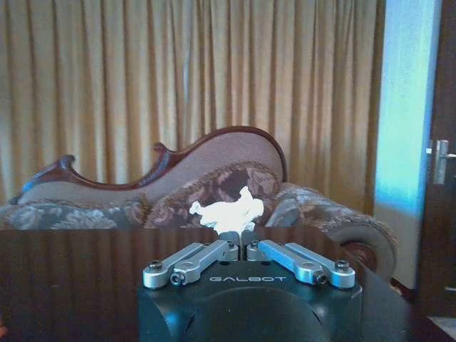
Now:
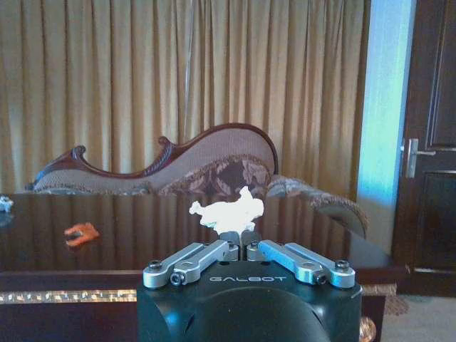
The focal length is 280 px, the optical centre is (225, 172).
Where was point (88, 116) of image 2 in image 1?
[81, 122]
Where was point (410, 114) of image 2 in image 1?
[437, 112]
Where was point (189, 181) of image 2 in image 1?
[188, 193]
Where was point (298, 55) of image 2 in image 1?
[305, 50]
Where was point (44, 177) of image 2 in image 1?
[29, 191]
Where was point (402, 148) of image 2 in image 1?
[428, 151]
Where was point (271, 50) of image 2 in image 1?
[276, 46]
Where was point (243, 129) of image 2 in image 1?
[247, 132]
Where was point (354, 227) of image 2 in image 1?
[382, 250]
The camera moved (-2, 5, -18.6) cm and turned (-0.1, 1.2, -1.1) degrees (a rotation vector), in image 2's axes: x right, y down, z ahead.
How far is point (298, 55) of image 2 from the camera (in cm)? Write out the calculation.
Same point in image 1: (305, 50)
Lens distortion: small
Without the rotation = (305, 50) rotated by (0.1, -1.2, 1.1) degrees = (301, 52)
Parallax in x = 301 - 298 = 3 px, too small to triangulate
Depth: about 246.6 cm
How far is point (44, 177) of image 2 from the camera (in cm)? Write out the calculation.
Same point in image 1: (29, 191)
Lens distortion: small
Without the rotation = (29, 191) rotated by (0.1, -1.2, 1.1) degrees = (20, 187)
Parallax in x = 20 - 44 = -24 px
Pixels from centre = 20 - 225 = -205 px
Depth = (focal length * move right - pixels from centre * move ahead) / parallax = (280 * (-2) - (-205) * (-18.6)) / (-24) = (-560 - 3813) / (-24) = -4373 / (-24) = 182.2 cm
